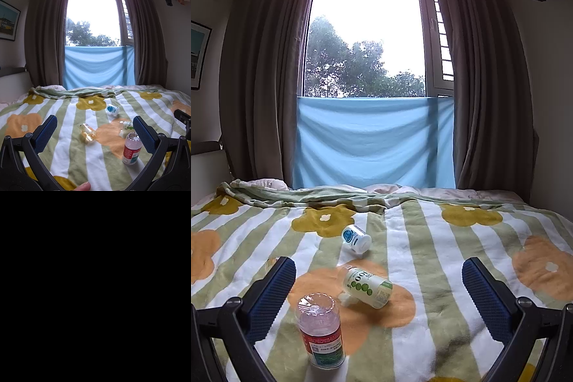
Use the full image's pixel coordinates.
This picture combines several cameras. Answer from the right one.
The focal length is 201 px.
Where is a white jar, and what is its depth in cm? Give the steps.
Position in the image: (357, 238)
Opposite edges: (345, 227), (368, 249)
Span in the image = √((368 - 345)² + (249 - 227)²) = 32 px
Real span ≈ 9.4 cm
Depth = focal length · real span / span in the image = 201 · 9.4 / 32 = 59.0 cm
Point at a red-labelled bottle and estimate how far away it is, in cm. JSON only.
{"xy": [321, 330], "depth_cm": 21.5}
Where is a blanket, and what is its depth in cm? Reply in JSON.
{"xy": [442, 247], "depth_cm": 55.5}
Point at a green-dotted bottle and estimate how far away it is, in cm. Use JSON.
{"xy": [369, 286], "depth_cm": 35.5}
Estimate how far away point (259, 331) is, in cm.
6.4
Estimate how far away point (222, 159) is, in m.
1.002
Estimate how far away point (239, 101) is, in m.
0.963
